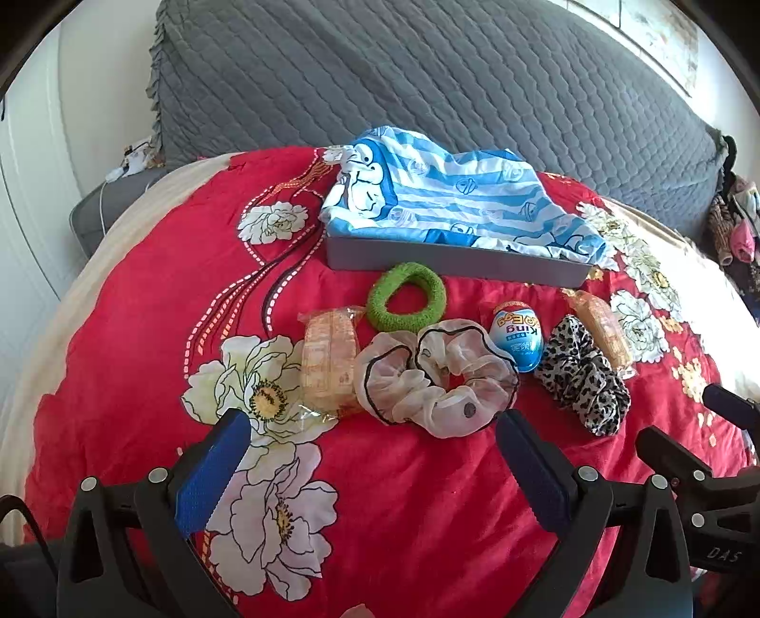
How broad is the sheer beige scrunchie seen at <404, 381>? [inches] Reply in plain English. About 2.8 inches.
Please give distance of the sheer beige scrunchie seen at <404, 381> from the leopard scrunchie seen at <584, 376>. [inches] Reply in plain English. Approximately 5.3 inches.
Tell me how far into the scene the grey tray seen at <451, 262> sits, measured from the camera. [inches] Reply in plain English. Maybe 11.1 inches.
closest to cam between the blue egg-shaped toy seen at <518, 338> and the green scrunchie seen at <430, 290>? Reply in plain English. The blue egg-shaped toy is the nearer one.
